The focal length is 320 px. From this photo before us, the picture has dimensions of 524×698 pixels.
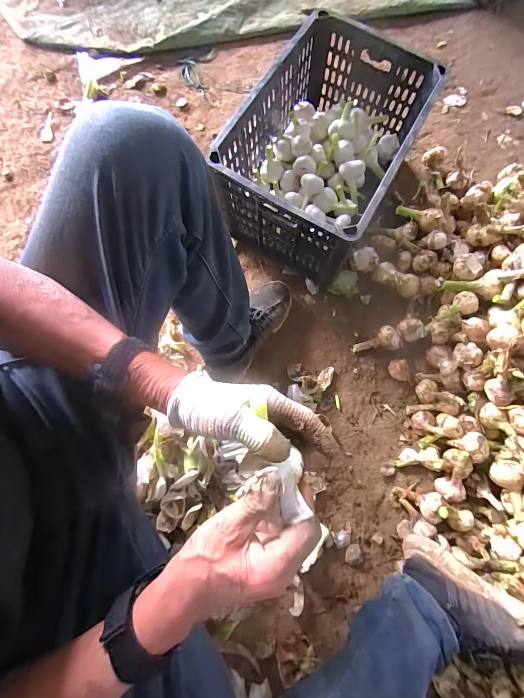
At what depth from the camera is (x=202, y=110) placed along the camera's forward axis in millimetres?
821

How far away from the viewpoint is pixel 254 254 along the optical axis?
0.728 meters

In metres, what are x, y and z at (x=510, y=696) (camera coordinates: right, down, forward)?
(0.403, 0.555, 0.526)

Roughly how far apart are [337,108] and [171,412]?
2.657ft

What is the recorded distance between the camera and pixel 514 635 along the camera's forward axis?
47.0 centimetres

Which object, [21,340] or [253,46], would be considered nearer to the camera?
[21,340]

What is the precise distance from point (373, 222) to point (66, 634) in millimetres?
854

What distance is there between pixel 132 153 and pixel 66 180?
0.234 feet

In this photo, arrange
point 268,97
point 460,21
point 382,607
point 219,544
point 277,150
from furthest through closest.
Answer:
point 460,21 → point 277,150 → point 268,97 → point 382,607 → point 219,544

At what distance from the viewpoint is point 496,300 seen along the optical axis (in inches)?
22.74

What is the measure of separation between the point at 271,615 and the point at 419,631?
10.44 inches

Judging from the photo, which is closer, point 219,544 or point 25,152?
point 219,544

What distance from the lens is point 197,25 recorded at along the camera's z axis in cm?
83.2

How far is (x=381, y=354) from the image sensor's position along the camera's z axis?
697 mm

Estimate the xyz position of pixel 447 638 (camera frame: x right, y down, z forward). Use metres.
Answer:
(0.281, 0.429, 0.488)

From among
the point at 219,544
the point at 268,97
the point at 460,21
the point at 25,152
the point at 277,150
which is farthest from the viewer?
the point at 460,21

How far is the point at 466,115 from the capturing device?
32.17 inches

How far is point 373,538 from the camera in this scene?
640 mm

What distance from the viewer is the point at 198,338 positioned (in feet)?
1.737

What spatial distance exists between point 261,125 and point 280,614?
942mm

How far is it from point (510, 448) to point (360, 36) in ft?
2.888

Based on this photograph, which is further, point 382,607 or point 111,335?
point 382,607

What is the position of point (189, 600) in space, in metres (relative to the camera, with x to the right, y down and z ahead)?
(-0.052, 0.187, 0.260)
